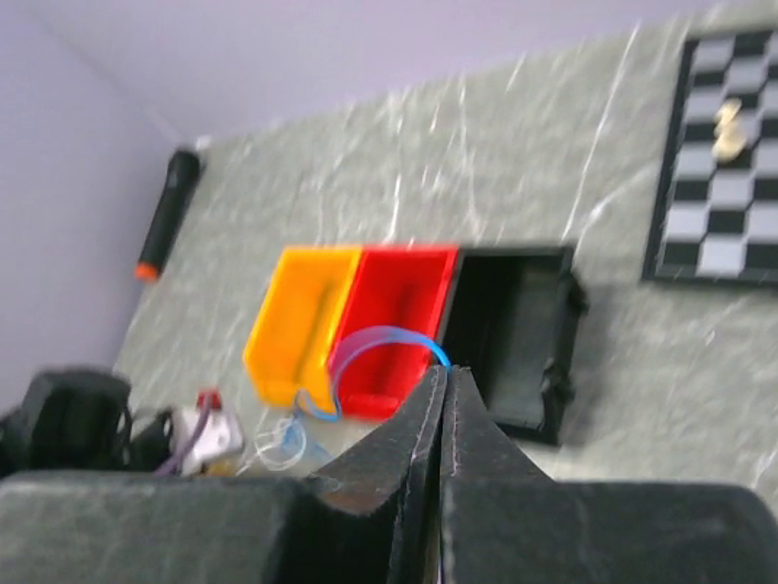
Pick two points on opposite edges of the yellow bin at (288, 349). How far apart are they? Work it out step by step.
Real size ≈ 18.3 cm
Edges: (284, 406), (312, 248)
Size in pixels = √((312 − 284)² + (406 − 248)²) = 160 px
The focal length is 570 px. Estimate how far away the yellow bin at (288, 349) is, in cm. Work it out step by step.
Distance = focal length × real size / size in pixels = 570 × 18.3 / 160 = 65.2 cm
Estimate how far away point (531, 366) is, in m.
0.57
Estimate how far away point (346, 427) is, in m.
0.64
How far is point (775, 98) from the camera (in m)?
0.56
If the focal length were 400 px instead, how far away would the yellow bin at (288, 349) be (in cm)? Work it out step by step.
Distance = focal length × real size / size in pixels = 400 × 18.3 / 160 = 45.8 cm
